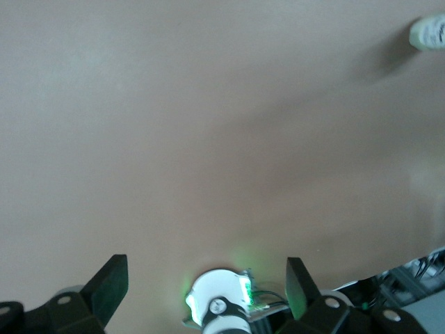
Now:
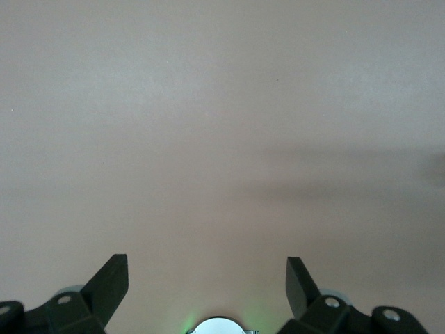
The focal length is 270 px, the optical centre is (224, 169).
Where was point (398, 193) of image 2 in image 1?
[337, 101]
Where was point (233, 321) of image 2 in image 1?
[225, 270]
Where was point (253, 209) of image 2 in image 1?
[206, 165]
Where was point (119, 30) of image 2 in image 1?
out of view
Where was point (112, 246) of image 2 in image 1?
[85, 248]
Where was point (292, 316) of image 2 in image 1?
[276, 245]
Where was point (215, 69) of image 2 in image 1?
[109, 33]
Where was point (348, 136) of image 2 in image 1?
[272, 60]
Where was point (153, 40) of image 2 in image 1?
[21, 20]
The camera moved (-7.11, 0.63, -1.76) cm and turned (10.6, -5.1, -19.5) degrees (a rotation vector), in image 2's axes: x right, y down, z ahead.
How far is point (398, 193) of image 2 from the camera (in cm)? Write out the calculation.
In image 1: (337, 101)
Lens distortion: small
With the camera's turn undone = (337, 101) rotated by (-10.6, 5.1, 19.5) degrees = (372, 196)
Shift in x = 372 - 398 = -26 px
Pixels from centre = 372 - 224 = 148 px
Depth = (focal length * move right - pixels from centre * move ahead) / shift = (270 * (-7.11) - 148 * (-1.76)) / (-26) = (-1919.7 - (-260.48)) / (-26) = -1659.22 / (-26) = 63.8 cm
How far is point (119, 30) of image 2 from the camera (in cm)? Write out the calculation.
In image 1: out of view, so can't triangulate
Estimated depth ~ 57.1 cm
